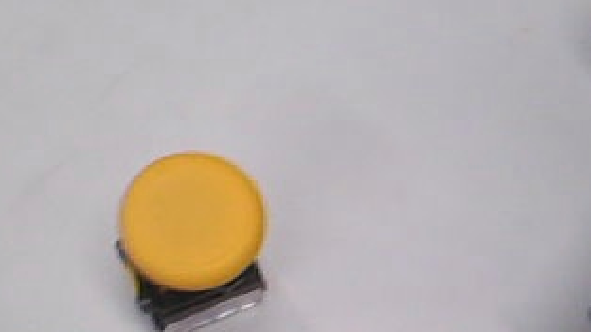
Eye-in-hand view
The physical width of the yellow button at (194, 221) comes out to 3.7 centimeters.
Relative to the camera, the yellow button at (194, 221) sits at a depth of 24.1 centimeters.
